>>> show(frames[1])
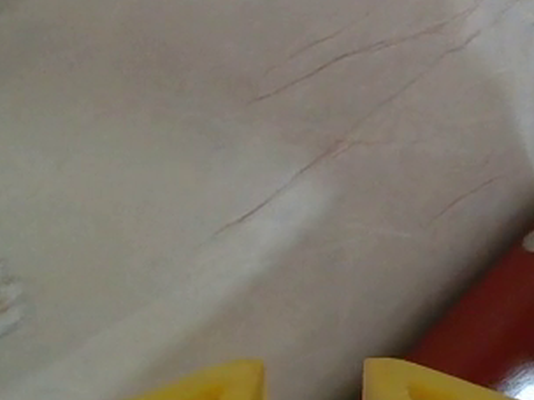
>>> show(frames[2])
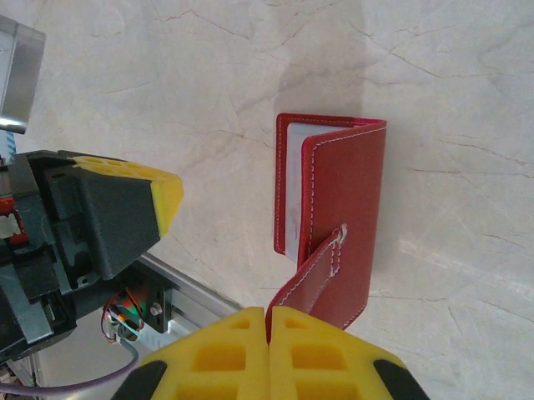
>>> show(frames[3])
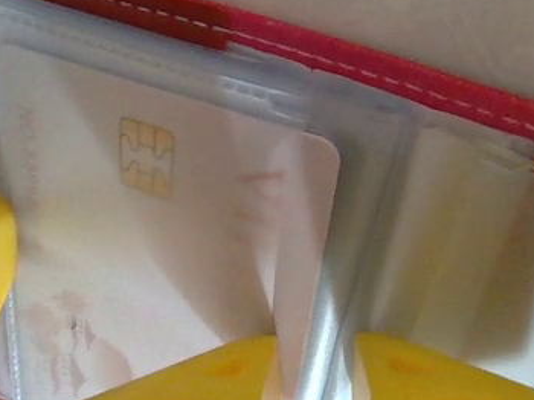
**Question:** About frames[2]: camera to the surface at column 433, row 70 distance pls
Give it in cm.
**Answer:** 16.7 cm.

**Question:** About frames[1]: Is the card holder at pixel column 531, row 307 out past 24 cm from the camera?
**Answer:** No.

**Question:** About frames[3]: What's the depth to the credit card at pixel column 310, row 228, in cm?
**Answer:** 8.3 cm.

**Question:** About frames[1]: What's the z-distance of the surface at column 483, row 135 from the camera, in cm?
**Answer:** 13.7 cm.

